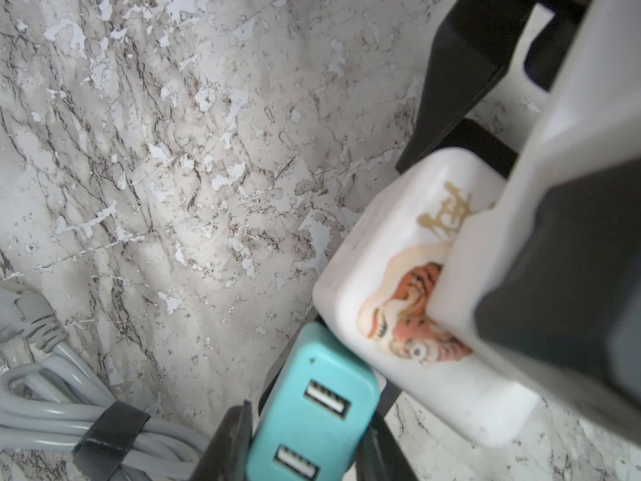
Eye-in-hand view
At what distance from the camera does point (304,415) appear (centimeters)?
Depth: 7.7 centimeters.
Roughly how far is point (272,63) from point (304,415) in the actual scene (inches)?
6.6 inches or so.
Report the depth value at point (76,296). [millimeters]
Around 185 millimeters.
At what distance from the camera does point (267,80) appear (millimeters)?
Looks like 175 millimeters.
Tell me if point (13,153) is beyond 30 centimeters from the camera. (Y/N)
N
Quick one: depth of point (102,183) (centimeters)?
18.0 centimeters.
